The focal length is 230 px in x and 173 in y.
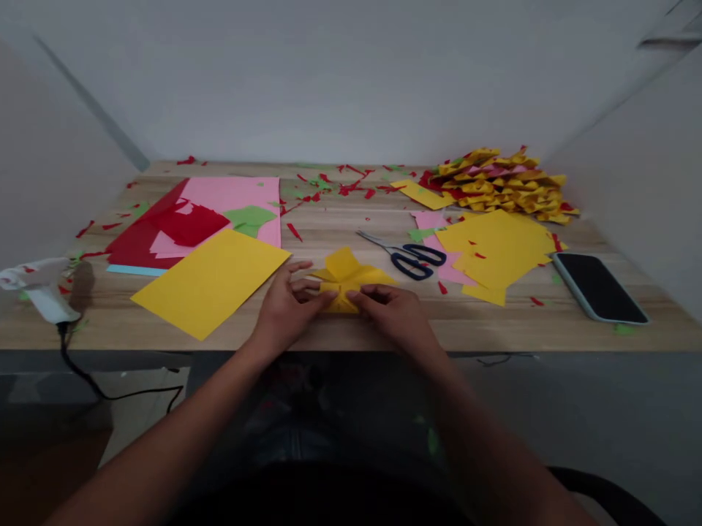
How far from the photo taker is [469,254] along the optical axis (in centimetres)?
44.3

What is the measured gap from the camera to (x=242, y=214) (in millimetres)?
425

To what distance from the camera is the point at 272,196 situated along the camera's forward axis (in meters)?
0.480

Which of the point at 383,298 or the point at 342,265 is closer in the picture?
the point at 342,265

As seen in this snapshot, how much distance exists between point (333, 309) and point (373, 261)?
15.0 centimetres

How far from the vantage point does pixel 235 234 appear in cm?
39.0

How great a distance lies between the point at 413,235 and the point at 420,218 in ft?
0.230

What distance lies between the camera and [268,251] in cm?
37.2

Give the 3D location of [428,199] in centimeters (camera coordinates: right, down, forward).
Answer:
(17.1, -19.0, 54.5)

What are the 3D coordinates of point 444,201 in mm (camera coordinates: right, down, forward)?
(206, -185, 547)

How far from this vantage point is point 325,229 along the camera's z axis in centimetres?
44.1

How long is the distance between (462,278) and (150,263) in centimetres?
51.5

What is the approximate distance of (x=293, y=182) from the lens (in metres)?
0.529

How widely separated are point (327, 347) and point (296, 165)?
572mm

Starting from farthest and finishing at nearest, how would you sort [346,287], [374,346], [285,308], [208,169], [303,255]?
1. [208,169]
2. [303,255]
3. [374,346]
4. [346,287]
5. [285,308]

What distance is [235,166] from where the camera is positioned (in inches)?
21.51

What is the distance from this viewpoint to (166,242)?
1.169 feet

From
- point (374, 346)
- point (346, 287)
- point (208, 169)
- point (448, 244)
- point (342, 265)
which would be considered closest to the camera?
point (342, 265)

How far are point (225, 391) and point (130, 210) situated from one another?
19.67 inches

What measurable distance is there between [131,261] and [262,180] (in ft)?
1.166

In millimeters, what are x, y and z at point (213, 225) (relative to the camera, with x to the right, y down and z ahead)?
(-256, -93, 394)

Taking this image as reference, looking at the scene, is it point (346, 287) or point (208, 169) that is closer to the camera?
point (346, 287)

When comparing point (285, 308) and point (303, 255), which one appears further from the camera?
point (303, 255)
